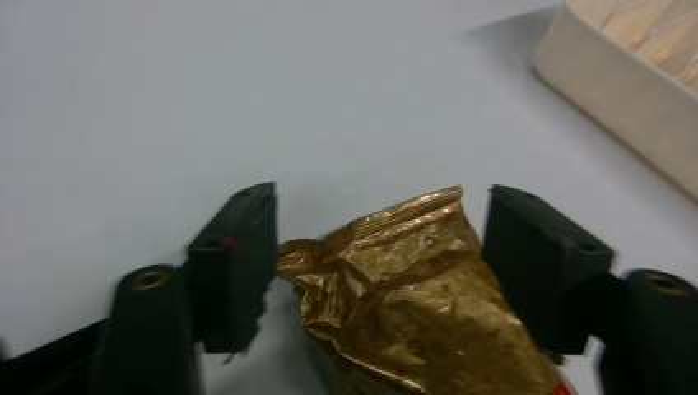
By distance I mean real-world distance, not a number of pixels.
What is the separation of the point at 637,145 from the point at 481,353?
0.205m

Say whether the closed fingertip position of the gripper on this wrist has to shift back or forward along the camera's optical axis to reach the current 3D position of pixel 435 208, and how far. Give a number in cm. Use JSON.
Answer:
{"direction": "forward", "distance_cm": 4.4}

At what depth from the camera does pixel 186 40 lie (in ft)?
0.716

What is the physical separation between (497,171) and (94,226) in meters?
0.203

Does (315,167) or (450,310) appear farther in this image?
(315,167)

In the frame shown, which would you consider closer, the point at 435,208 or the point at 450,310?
the point at 450,310

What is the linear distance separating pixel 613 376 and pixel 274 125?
173 mm

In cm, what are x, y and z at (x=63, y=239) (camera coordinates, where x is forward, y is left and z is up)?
(14.0, 11.3, -1.6)

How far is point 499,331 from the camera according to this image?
126 mm

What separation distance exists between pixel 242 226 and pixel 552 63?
10.34 inches

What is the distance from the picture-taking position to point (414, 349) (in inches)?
4.51

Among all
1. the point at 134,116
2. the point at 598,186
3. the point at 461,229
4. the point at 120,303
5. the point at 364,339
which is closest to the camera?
the point at 120,303

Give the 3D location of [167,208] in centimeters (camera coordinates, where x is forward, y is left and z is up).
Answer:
(15.6, 8.0, -0.5)

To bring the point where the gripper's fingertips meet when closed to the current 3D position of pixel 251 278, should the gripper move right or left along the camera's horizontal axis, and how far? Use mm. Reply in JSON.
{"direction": "left", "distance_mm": 31}

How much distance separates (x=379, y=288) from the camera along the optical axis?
0.419 feet

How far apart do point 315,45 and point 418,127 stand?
92 mm

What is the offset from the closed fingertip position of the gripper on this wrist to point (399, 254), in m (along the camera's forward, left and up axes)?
(0.025, -0.010, -0.014)

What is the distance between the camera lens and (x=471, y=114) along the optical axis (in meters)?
0.232

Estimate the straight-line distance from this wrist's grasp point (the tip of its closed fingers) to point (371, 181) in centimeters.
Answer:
7.4

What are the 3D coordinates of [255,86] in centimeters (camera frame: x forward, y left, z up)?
(20.8, 5.4, 6.5)

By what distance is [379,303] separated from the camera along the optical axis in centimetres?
12.4

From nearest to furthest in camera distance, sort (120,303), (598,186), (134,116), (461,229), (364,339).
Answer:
1. (120,303)
2. (364,339)
3. (461,229)
4. (134,116)
5. (598,186)

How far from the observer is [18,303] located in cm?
12.5

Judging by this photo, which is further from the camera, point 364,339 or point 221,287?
point 364,339

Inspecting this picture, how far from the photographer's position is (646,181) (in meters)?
0.228

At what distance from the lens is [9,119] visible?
0.164 metres

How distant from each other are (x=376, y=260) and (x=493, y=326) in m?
0.047
